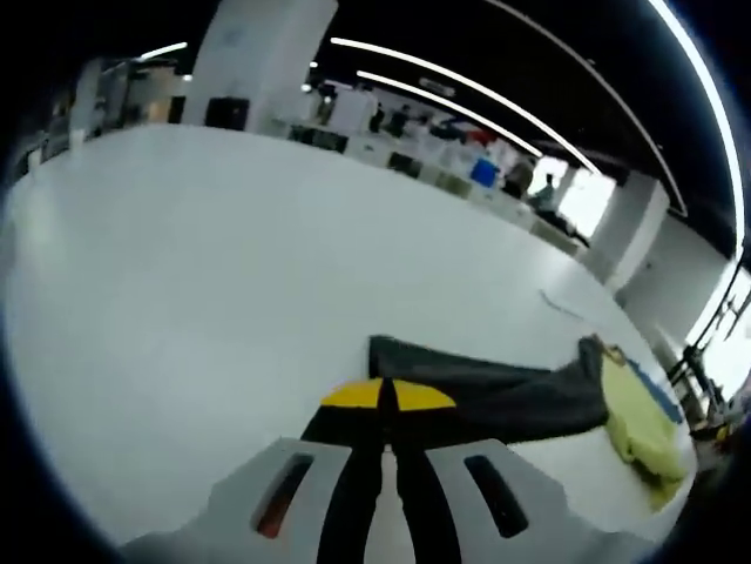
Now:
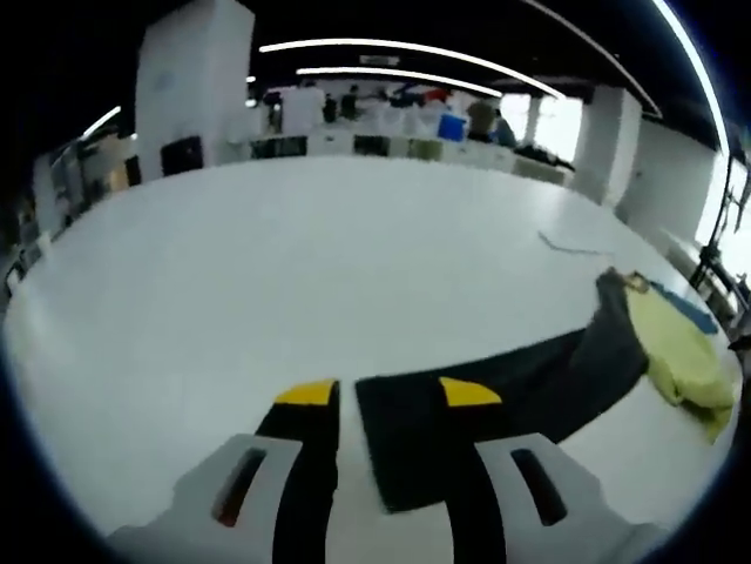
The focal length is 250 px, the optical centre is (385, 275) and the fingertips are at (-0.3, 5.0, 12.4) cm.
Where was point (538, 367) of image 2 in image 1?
[497, 380]
